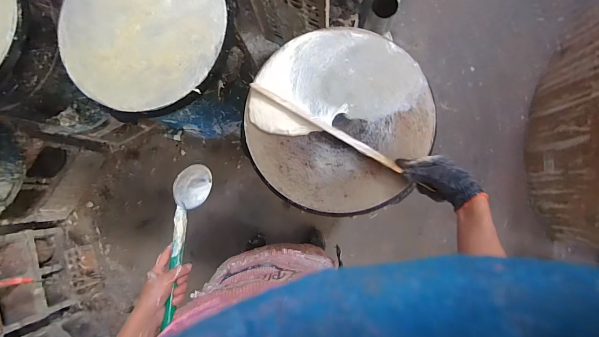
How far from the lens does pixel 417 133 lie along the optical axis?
0.629 meters

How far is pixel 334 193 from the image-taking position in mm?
633

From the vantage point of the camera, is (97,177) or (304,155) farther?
(97,177)

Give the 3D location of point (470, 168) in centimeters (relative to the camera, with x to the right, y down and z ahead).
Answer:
(80.0, 0.1, 146.7)

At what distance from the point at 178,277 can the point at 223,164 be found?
3.318 feet

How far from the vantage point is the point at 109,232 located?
1.555m

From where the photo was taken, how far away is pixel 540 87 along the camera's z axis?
1439 millimetres

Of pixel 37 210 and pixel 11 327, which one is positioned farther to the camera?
pixel 37 210

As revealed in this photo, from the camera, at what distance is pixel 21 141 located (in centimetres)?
115.5

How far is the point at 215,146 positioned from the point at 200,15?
0.886m

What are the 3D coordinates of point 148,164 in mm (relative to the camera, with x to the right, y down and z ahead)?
(-746, -19, 1548)

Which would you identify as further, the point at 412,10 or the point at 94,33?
the point at 412,10

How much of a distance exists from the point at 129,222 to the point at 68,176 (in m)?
0.338

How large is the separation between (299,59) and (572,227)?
52.14 inches

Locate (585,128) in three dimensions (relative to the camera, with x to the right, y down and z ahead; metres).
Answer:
(1.044, -0.145, 1.145)

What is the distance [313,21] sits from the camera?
937 millimetres

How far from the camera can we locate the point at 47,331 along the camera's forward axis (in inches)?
51.63

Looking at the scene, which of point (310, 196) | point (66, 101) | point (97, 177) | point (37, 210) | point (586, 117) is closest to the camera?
point (310, 196)

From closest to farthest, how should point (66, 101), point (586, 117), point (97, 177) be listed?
point (66, 101)
point (586, 117)
point (97, 177)

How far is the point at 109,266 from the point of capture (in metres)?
1.545

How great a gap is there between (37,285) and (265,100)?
150.4 centimetres

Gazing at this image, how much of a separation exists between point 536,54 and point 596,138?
626 millimetres

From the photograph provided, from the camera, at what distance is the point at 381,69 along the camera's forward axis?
0.642 meters
